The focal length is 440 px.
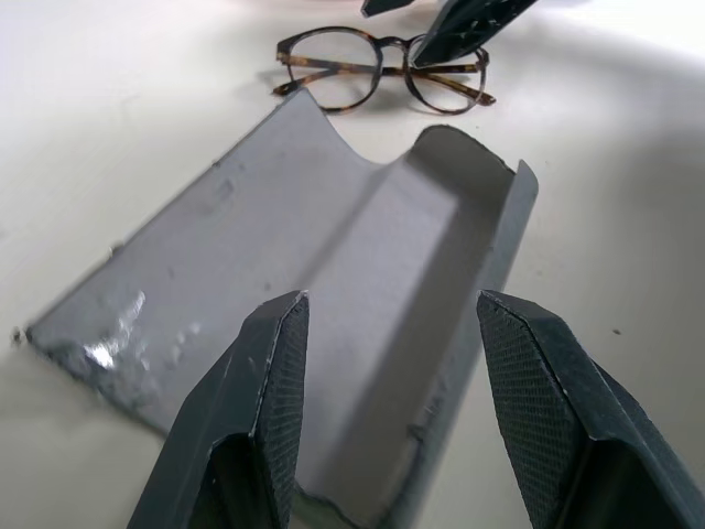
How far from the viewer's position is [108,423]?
123 millimetres

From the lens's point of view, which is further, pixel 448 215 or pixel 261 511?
pixel 448 215

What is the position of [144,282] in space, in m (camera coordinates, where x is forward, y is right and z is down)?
(0.145, -0.069, 0.005)

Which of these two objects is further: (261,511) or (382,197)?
(382,197)

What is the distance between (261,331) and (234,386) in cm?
1.3

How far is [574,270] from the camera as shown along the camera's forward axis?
178mm

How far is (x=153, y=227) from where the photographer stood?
6.25 inches

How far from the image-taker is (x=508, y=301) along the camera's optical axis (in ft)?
0.307

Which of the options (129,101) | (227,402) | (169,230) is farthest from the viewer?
(129,101)

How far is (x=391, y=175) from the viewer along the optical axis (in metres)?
0.202

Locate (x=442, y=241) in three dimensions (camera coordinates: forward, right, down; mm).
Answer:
(181, 37, -10)

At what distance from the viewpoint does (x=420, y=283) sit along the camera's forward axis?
0.168 m

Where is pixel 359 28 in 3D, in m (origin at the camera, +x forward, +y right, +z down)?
(0.286, 0.005, -0.157)

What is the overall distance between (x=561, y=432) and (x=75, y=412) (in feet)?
0.416

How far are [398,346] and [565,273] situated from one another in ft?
0.260

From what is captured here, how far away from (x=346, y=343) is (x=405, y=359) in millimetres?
21

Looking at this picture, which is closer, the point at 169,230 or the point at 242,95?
the point at 169,230

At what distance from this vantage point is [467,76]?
263 millimetres

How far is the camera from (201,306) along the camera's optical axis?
0.481 feet

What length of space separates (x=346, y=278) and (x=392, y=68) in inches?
6.18

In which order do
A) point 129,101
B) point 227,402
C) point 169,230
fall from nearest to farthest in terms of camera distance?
point 227,402 → point 169,230 → point 129,101

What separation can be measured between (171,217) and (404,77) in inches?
6.43

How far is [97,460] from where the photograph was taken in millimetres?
118
